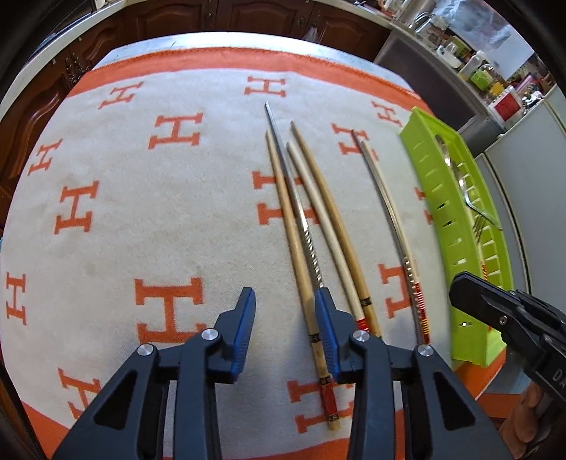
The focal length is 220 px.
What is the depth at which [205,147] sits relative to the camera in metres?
0.154

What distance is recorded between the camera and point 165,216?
13.0cm

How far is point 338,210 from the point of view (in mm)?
163

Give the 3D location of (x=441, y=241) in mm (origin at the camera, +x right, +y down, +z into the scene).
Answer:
(165, 2, 182)

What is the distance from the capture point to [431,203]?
0.639ft

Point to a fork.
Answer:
(479, 224)

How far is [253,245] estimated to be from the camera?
13.8 centimetres

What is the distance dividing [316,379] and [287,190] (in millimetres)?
133

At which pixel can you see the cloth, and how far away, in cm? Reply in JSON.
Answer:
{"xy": [141, 198], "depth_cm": 12.8}

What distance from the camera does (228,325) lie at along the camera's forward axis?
8.7cm

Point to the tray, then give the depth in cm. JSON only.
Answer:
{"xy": [445, 198], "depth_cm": 17.2}

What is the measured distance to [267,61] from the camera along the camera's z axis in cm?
22.2

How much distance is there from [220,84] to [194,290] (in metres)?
0.211

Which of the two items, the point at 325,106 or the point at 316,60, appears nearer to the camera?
the point at 325,106

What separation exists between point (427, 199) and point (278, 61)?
0.872ft

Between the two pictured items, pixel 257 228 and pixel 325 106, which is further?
pixel 325 106

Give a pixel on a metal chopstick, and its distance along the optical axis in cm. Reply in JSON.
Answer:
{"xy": [297, 212], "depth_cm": 15.2}

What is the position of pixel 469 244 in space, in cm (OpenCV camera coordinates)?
(17.0, 0.4, 14.3)

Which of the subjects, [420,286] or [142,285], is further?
[420,286]

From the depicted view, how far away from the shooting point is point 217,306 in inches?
4.74

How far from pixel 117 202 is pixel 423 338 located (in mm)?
263
